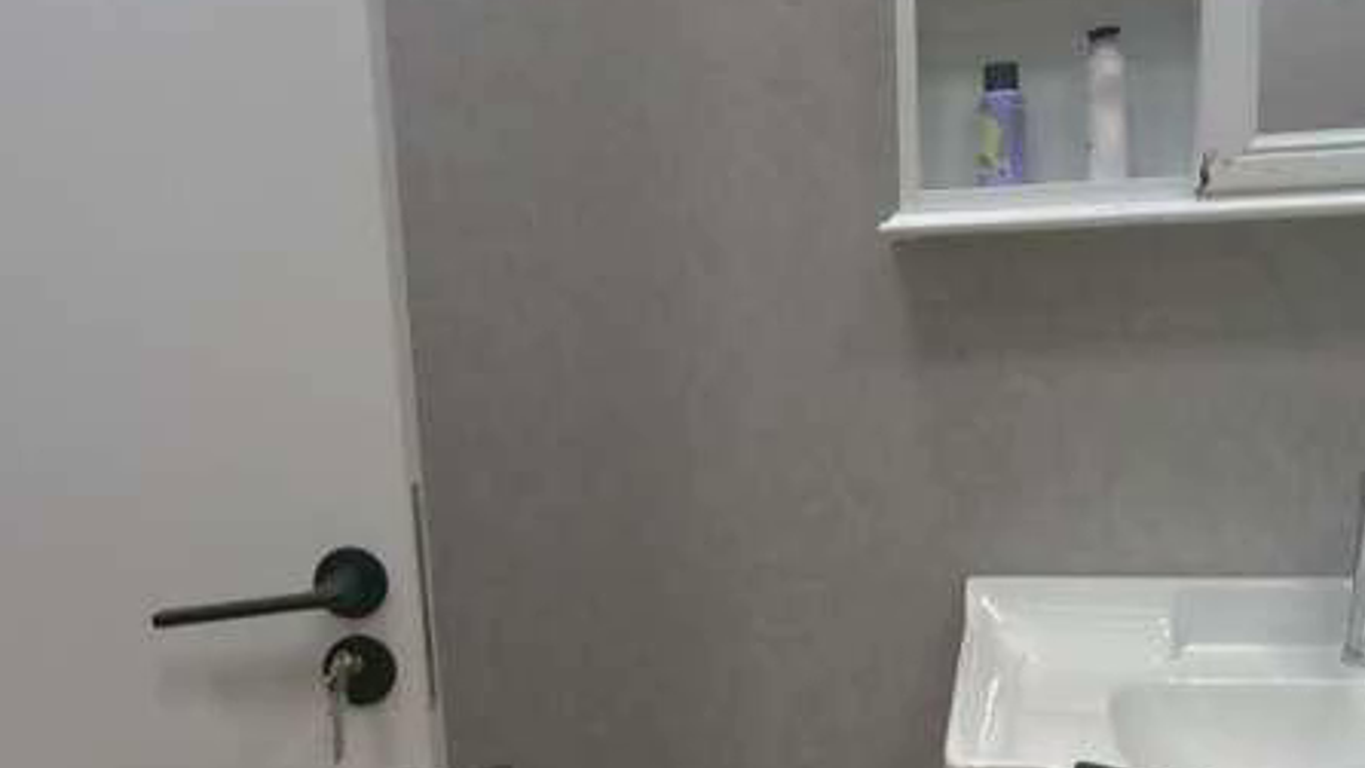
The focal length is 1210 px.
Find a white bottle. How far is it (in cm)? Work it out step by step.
Location: (1106, 44)
Edge pixels: (1107, 26), (1107, 178)
Apparent span = 178 - 26 = 152 px
Actual span ≈ 14.4 cm
Depth = focal length · actual span / apparent span = 1210 · 14.4 / 152 = 114.6 cm
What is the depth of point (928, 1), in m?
1.232
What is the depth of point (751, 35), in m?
1.283
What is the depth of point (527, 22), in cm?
133.2
